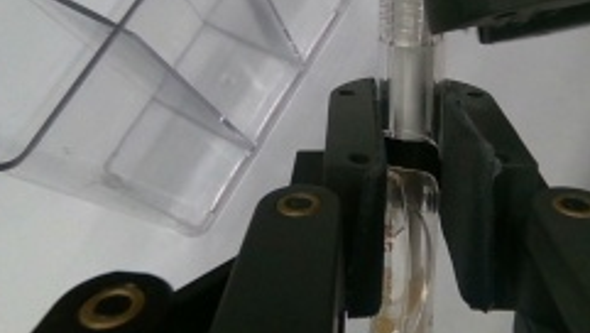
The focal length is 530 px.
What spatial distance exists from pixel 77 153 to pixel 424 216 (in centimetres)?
9.1

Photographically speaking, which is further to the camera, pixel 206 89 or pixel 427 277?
pixel 206 89

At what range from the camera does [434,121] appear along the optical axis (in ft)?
0.319

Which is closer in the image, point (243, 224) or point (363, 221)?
point (363, 221)

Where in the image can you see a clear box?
(113,35)

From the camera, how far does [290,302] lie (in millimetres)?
58

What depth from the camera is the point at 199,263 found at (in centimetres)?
22.0

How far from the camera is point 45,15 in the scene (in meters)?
0.184

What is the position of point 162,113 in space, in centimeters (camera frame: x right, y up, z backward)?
(-3.8, 1.6, -16.4)

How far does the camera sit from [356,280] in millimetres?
77

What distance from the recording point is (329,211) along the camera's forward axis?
0.072 m

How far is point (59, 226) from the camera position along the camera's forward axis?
24.1 centimetres

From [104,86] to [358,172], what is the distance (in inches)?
3.29

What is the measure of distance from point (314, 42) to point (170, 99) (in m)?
0.087

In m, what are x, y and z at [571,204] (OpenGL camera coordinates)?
(0.038, -0.005, -0.070)

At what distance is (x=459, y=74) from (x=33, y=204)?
190mm

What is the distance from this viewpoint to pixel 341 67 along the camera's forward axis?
0.228 m

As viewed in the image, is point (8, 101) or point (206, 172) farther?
point (206, 172)
